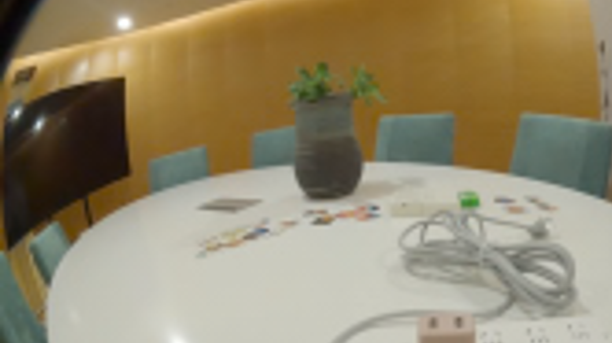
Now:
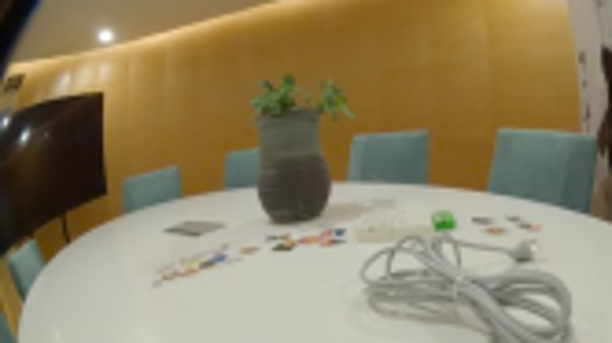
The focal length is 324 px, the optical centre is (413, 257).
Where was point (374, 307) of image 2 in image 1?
[410, 271]
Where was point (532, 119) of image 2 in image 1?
[554, 104]
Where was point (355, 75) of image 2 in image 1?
[380, 57]
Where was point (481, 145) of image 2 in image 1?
[504, 128]
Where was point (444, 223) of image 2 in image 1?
[469, 201]
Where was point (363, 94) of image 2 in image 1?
[387, 75]
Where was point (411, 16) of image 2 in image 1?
[434, 1]
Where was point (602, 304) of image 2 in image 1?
[606, 275]
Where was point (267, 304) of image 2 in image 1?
[314, 269]
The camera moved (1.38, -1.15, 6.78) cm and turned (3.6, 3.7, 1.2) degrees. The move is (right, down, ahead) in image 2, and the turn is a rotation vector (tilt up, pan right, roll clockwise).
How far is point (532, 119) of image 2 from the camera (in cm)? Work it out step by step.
Same point in image 1: (554, 104)
Lens distortion: too large to triangulate
Depth ≈ 224.8 cm
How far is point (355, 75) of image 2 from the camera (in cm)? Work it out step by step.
Same point in image 1: (380, 57)
Lens distortion: too large to triangulate
Depth ≈ 274.5 cm
